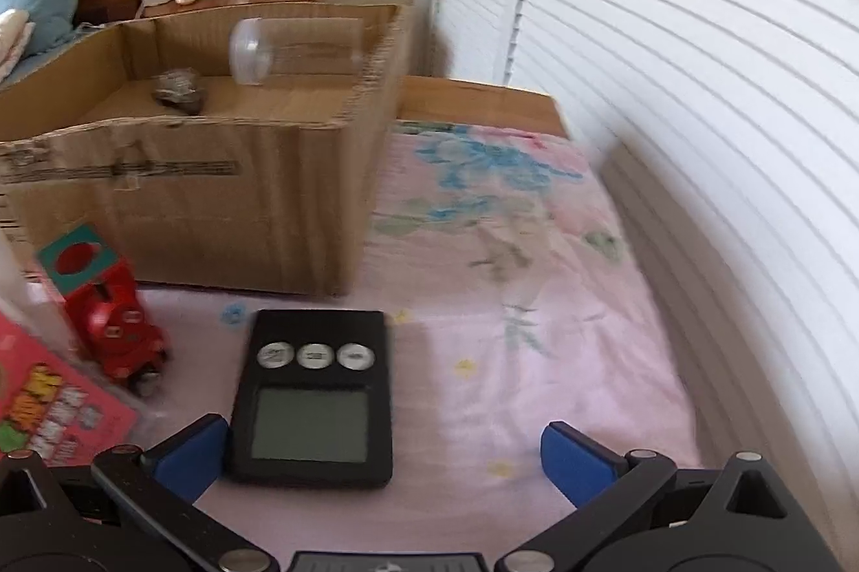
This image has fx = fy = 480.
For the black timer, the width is 2.0 inches.
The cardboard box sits 6.0 inches from the camera.
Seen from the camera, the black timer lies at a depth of 5.9 inches.
